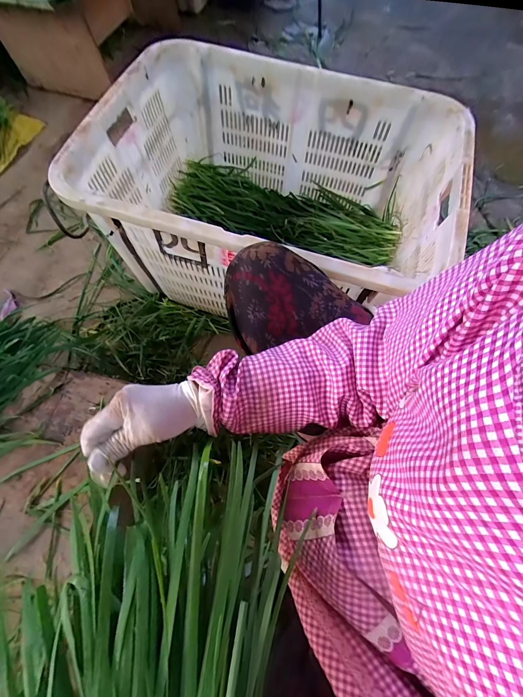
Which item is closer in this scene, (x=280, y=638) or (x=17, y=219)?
(x=280, y=638)

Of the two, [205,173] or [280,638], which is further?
[205,173]

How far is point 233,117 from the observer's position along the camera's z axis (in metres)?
0.712

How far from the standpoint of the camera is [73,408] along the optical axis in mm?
497

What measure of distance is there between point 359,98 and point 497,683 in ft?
2.731

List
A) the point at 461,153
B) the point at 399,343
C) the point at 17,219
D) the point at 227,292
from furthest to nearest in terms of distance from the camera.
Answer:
1. the point at 17,219
2. the point at 461,153
3. the point at 227,292
4. the point at 399,343

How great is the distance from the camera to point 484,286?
174 mm

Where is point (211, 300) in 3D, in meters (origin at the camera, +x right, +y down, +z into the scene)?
(-0.119, -0.113, 0.698)

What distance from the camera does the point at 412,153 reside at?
693 millimetres

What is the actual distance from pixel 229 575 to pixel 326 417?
0.577ft

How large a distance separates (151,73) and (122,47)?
870 mm

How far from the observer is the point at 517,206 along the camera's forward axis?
1.005 m

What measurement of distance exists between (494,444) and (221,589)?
0.700ft

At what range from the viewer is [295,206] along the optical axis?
848mm

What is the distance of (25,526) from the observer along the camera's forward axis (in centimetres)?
43.5

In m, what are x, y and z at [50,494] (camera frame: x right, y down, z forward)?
(-0.318, 0.221, 0.447)

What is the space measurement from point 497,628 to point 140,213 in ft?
1.798

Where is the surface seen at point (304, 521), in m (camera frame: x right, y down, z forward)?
(0.046, 0.183, 0.314)

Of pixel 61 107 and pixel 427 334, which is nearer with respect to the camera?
pixel 427 334

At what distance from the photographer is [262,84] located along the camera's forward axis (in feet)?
2.027

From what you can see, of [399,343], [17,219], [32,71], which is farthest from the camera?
[32,71]

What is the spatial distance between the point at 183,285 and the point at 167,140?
38.2 centimetres

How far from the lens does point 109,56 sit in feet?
3.800
